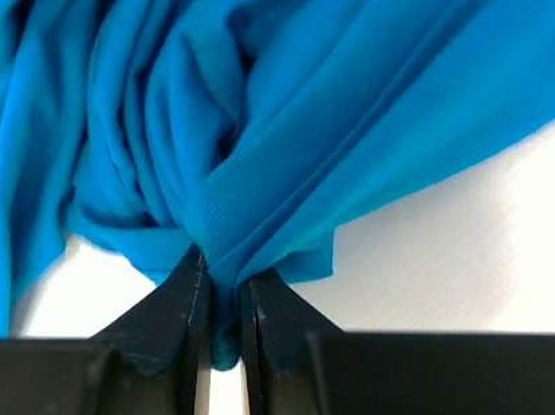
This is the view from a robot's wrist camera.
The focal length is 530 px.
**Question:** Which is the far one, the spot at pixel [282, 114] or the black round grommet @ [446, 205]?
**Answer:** I don't see the black round grommet anywhere in the frame.

**Question:** What distance separates the spot at pixel [510, 35] from the camera, in cm?
**Answer:** 11.4 cm.

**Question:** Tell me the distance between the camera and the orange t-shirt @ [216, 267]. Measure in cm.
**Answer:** I can't spot any orange t-shirt.

**Question:** What distance is the t-shirt @ [244, 60] from the camera at, in cm?
**Answer:** Roughly 14.0 cm.

